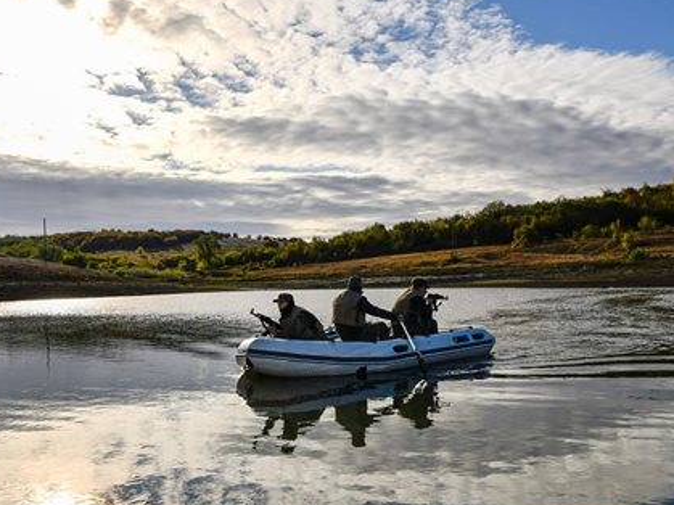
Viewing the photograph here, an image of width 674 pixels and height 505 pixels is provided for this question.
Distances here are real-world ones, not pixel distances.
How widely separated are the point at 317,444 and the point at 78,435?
13.0 ft

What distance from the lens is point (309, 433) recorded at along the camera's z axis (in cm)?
1110

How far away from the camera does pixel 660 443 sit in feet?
31.3

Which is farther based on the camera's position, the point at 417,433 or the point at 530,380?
the point at 530,380

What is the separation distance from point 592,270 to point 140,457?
66.9 m

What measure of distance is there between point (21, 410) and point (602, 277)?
57848mm

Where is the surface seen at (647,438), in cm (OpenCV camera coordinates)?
(435, 261, 985)

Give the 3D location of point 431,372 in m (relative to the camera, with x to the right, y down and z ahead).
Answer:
(2.38, 3.01, 17.67)

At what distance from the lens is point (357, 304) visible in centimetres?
1717

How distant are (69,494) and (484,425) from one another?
20.3ft

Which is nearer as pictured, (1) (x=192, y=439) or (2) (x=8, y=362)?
(1) (x=192, y=439)

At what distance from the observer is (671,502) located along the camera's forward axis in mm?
7203

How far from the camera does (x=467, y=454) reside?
30.6ft

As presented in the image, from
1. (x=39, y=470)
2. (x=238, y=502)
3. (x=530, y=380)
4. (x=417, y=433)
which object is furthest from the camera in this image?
(x=530, y=380)

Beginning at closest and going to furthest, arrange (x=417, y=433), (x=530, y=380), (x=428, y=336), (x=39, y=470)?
1. (x=39, y=470)
2. (x=417, y=433)
3. (x=530, y=380)
4. (x=428, y=336)

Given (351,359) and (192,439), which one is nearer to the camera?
(192,439)

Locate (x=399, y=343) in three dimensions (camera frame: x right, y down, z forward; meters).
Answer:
(1.55, 2.25, 17.44)

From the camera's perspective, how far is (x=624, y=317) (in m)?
29.7

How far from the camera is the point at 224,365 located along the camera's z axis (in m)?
19.3

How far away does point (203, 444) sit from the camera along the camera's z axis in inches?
410

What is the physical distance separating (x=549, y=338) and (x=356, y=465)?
15586mm

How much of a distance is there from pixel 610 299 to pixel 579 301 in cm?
191

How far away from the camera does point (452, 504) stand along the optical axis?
7351 millimetres
